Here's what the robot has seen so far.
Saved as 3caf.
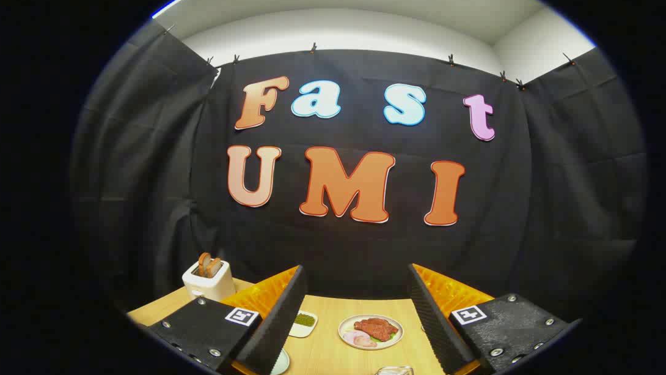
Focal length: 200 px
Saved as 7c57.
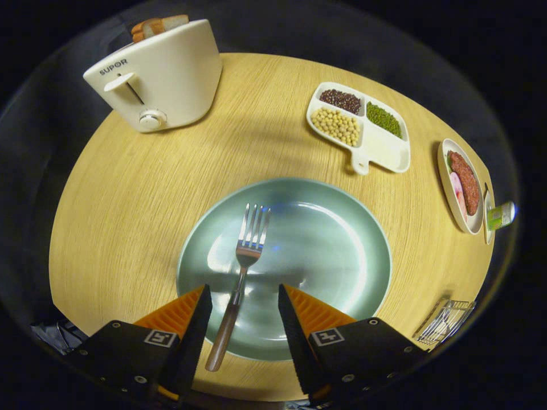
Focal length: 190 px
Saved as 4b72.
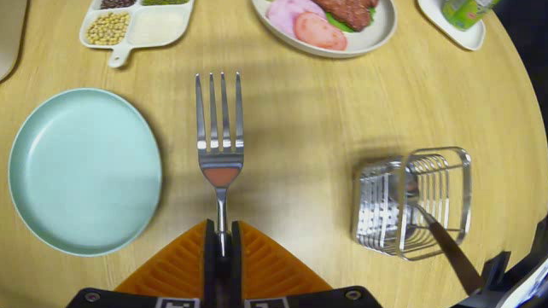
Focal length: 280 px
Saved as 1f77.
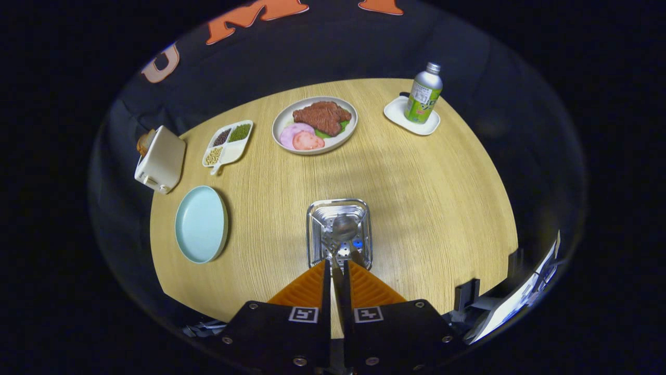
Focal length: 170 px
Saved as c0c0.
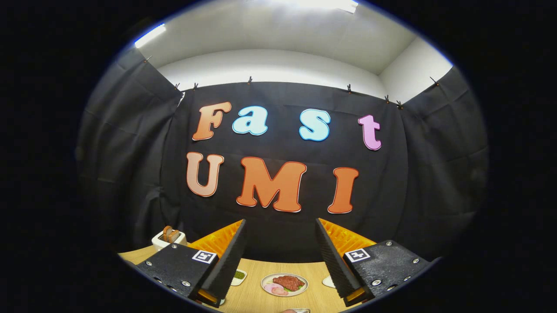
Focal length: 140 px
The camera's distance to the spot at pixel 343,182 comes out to 74.4 centimetres.
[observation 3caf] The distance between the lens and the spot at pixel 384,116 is 76.8 centimetres.
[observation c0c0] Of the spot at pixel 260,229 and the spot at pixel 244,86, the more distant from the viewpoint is the spot at pixel 244,86.
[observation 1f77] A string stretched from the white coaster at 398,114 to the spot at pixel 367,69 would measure 31.3 centimetres.
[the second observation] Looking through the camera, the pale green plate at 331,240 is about 18.5 centimetres away.
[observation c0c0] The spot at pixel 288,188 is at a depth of 75.5 centimetres.
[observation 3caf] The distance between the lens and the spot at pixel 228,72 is 89.2 centimetres.
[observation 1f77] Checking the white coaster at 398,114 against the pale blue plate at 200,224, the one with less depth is the pale blue plate.
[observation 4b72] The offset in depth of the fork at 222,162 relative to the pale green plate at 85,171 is -11.3 centimetres.
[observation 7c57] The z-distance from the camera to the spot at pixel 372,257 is 17.3 centimetres.
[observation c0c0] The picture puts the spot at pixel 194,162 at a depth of 80.8 centimetres.
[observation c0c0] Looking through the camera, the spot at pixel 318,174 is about 75.8 centimetres away.
